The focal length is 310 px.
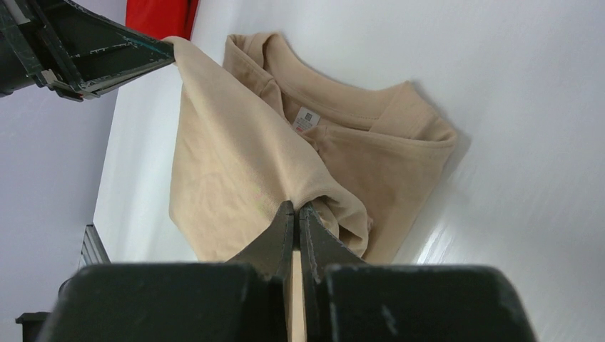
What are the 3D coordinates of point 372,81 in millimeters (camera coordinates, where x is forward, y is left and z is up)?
(228, -53, 67)

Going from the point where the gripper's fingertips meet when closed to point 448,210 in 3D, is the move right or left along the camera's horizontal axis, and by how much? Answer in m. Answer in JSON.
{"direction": "right", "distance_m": 0.090}

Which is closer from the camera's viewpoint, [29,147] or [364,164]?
[364,164]

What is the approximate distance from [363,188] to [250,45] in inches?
7.62

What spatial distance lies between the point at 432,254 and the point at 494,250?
3.4 centimetres

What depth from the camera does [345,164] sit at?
0.23 metres

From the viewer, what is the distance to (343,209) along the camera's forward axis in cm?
15.3

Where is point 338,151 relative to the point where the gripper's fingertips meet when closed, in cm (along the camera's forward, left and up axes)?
(8.7, -3.0, 3.3)

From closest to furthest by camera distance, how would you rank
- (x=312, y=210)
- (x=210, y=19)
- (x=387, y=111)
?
(x=312, y=210)
(x=387, y=111)
(x=210, y=19)

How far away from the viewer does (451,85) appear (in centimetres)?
18.9

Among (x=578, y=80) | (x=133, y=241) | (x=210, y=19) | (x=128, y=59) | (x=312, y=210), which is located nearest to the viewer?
(x=312, y=210)

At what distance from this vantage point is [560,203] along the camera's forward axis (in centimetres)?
15.0

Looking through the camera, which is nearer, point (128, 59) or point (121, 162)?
point (128, 59)

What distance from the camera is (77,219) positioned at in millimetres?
739

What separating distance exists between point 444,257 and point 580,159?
0.08 m

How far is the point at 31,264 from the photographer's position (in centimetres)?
70.6

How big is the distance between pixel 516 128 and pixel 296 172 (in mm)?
122

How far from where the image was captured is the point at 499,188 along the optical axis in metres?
0.17

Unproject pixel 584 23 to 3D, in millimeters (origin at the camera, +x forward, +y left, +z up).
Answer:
(149, -138, 72)

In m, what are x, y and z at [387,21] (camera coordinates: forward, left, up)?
(0.223, -0.063, 0.110)

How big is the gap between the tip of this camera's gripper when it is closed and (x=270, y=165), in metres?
0.03

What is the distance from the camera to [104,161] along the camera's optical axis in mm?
733

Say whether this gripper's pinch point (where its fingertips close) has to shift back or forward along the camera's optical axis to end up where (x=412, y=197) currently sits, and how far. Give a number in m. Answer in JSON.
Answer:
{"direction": "forward", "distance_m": 0.048}

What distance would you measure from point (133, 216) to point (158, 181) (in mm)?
113

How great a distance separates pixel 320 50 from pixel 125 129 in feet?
1.64

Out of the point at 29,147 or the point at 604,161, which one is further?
the point at 29,147

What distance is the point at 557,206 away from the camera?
15.0cm
